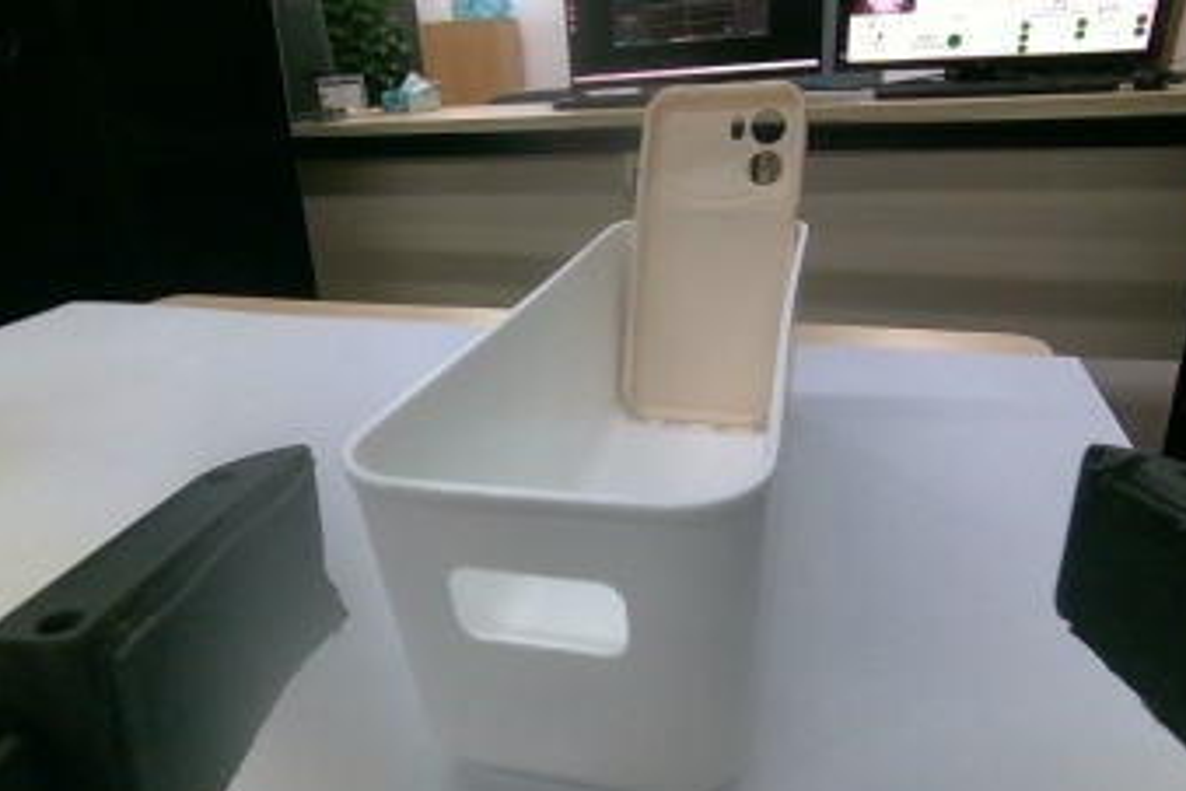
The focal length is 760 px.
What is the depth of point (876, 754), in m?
0.206
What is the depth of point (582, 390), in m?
0.340
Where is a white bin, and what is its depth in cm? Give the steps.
Position in the image: (568, 516)
Opposite edges: (347, 466), (764, 514)
Size in the image = sqrt((764 - 347)^2 + (514 - 466)^2) = 420 px
Actual size ≈ 9.0 cm
Distance = focal length * actual size / size in the image = 760 * 9.0 / 420 = 16.3 cm
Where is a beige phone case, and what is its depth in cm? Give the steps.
Position in the image: (722, 131)
Opposite edges: (695, 422), (729, 84)
Size in the image = sqrt((729 - 695)^2 + (422 - 84)^2) = 340 px
Actual size ≈ 16.9 cm
Distance = focal length * actual size / size in the image = 760 * 16.9 / 340 = 37.8 cm
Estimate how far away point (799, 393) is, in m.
0.419
